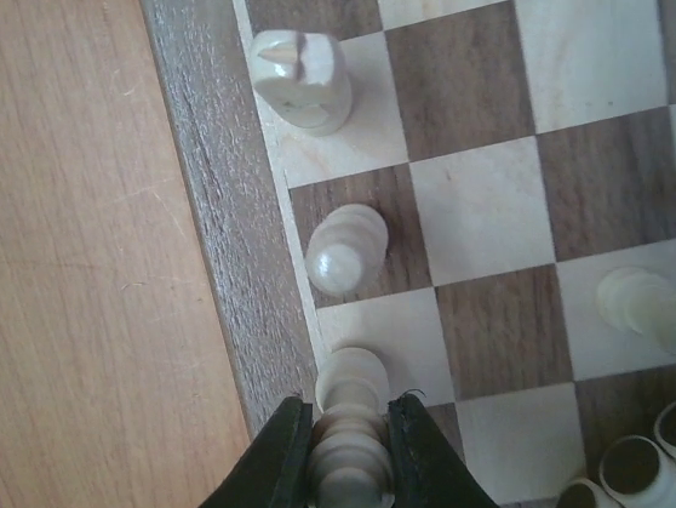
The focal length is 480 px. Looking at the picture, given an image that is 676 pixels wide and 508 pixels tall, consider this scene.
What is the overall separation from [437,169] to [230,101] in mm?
53

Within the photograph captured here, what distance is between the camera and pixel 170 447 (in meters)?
0.157

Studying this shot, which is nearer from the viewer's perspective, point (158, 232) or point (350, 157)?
point (350, 157)

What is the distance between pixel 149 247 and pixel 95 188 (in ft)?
0.080

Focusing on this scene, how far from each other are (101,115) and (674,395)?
0.174 metres

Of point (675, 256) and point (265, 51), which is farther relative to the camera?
point (675, 256)

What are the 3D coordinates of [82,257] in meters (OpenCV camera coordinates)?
(-0.080, 0.001, 0.149)

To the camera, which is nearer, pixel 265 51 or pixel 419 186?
pixel 265 51

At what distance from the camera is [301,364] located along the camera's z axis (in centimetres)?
12.3

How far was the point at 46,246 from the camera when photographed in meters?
0.150

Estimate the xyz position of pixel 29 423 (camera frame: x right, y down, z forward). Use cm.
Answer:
(-10.4, 5.7, 16.0)

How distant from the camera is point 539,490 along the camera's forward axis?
12.3cm

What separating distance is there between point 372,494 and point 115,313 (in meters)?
0.111

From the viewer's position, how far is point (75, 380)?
0.156 meters

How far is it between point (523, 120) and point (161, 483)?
6.18 inches

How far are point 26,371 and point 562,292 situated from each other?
0.166 metres

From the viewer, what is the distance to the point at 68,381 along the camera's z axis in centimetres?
15.6

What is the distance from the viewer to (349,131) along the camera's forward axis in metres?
0.113

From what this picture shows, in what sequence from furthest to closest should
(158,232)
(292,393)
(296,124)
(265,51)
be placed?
1. (158,232)
2. (292,393)
3. (296,124)
4. (265,51)

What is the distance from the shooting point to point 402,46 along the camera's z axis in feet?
0.358

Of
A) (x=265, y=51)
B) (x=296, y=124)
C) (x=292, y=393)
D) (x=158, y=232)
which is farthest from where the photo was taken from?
(x=158, y=232)

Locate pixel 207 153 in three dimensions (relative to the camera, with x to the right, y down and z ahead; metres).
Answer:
(-0.032, -0.025, 0.117)

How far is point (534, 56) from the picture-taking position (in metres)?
0.107
